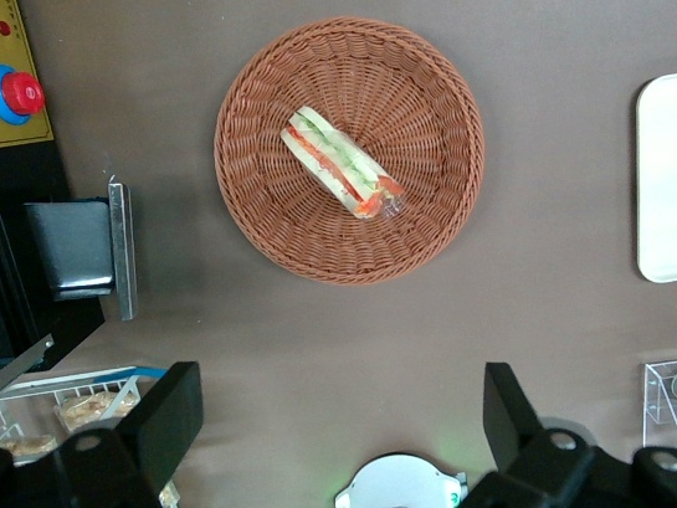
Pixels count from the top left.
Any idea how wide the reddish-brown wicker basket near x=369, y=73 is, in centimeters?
29.0 centimeters.
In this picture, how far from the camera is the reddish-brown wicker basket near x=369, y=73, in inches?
21.2 inches.
